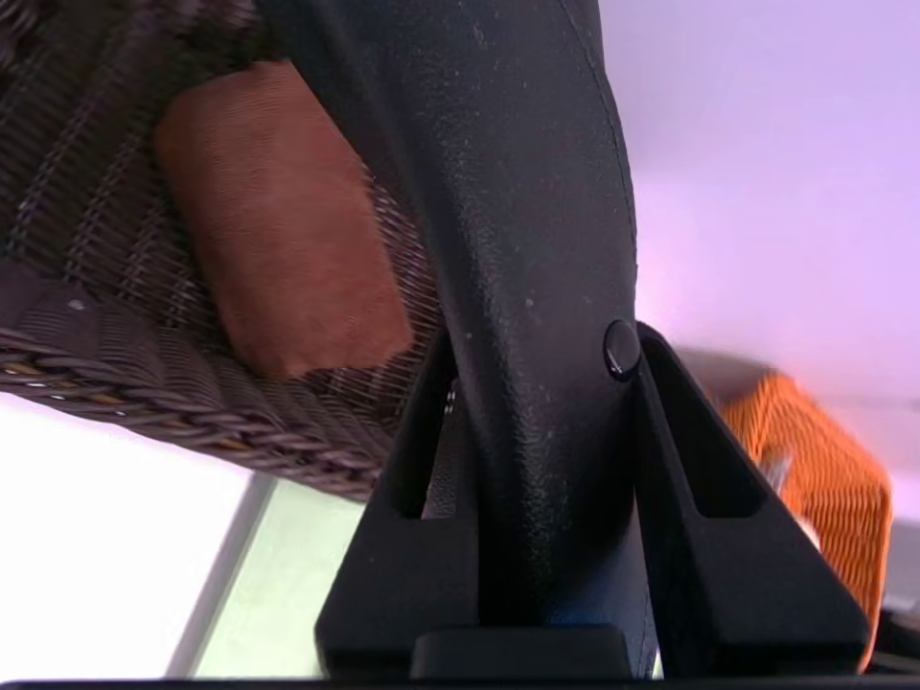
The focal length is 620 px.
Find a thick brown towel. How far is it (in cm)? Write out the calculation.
Location: (260, 164)
Opposite edges: (227, 75), (340, 366)
Span in pixels = sqrt((340 - 227)^2 + (366 - 75)^2) = 312 px
Physical span ≈ 12.7 cm
Distance from the camera = focal length * physical span / span in pixels = 620 * 12.7 / 312 = 25.2 cm
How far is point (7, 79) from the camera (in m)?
0.242
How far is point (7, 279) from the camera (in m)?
0.220
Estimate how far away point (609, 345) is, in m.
0.100
